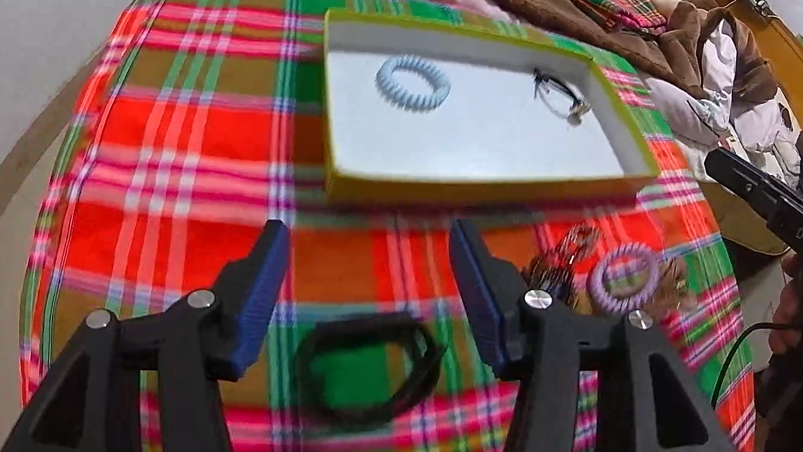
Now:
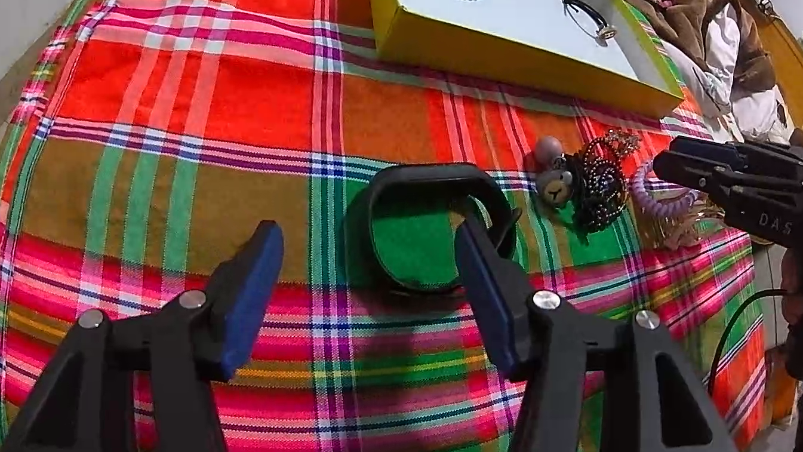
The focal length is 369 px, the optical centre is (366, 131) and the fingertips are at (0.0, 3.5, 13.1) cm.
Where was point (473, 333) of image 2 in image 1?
[403, 439]
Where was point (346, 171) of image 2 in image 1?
[296, 319]
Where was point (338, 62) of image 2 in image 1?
[290, 212]
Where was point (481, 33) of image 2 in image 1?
[420, 183]
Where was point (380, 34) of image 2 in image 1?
[327, 183]
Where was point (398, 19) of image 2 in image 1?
[336, 179]
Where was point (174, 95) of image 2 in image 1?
[154, 253]
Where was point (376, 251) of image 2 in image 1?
[318, 387]
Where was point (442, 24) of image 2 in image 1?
[379, 182]
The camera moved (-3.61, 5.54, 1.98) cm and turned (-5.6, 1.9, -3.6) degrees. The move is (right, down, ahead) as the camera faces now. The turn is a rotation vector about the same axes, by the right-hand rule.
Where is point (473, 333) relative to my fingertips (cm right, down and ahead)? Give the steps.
Same point in image 1: (403, 439)
Lens distortion: too large to triangulate
Depth ≈ 12.2 cm
Right of the camera ≈ 4.1 cm
Down from the camera ≈ 7.8 cm
From the fingertips = (right, down, depth) - fingertips = (4.1, 7.8, 12.2) - (0.0, 3.5, 13.1) = (4.1, 4.3, -0.9) cm
Would closing now pinch that exact spot? no
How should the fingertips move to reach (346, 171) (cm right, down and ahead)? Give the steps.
Same point in image 1: (296, 319)
Lens distortion: too large to triangulate
Depth ≈ 14.6 cm
Right of the camera = (x - centre x) · depth / focal length = (346 - 366) · 14.6 / 369 = -0.8 cm
Down from the camera = (y - centre y) · depth / focal length = (171 - 131) · 14.6 / 369 = 1.6 cm
From the fingertips = (right, down, depth) - fingertips = (-0.8, 1.6, 14.6) - (0.0, 3.5, 13.1) = (-0.8, -1.9, 1.5) cm
Would closing now pinch that exact spot? no
